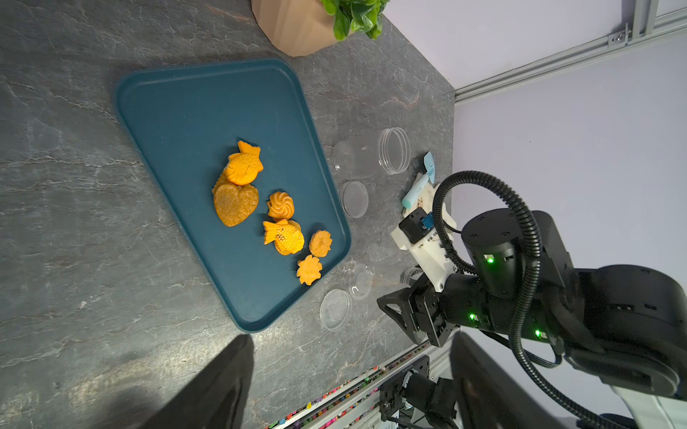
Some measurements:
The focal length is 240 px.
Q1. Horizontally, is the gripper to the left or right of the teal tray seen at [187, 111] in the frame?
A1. right

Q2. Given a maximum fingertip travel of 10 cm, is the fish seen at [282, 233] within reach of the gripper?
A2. nope

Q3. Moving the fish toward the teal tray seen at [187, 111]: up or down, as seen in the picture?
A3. up

